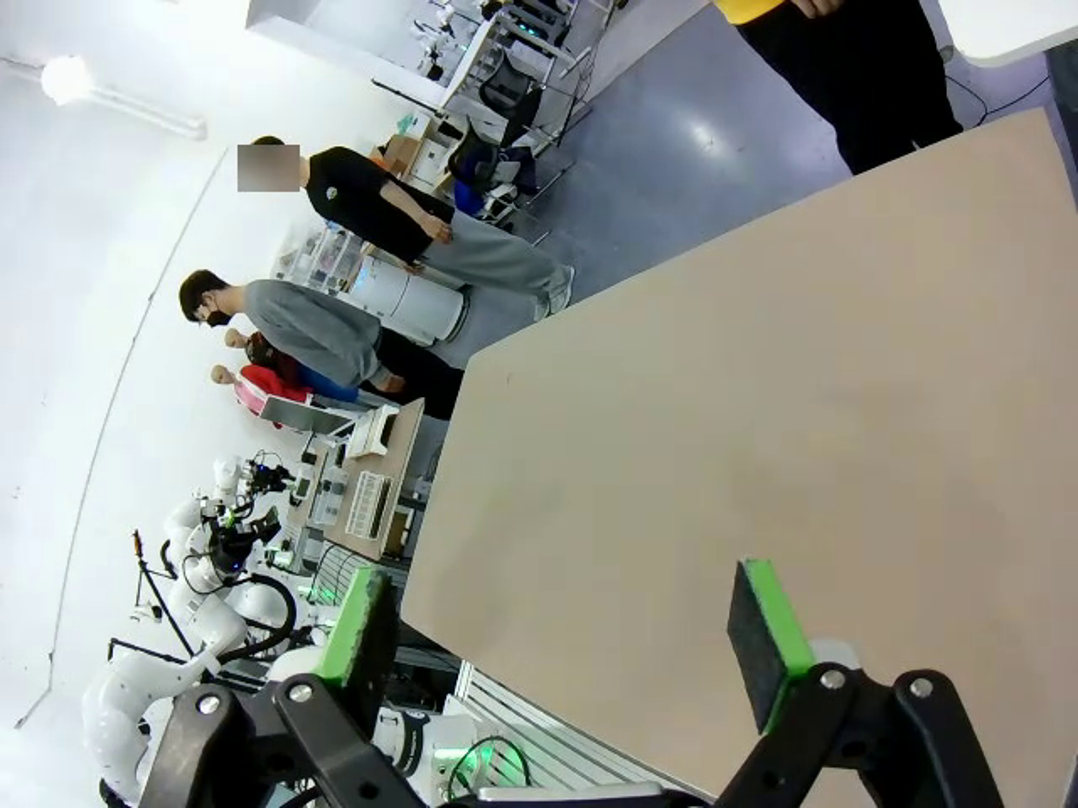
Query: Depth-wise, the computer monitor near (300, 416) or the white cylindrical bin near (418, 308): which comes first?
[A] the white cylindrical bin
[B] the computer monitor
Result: B
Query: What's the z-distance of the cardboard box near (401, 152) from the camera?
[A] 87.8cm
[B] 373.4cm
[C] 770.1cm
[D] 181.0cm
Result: B
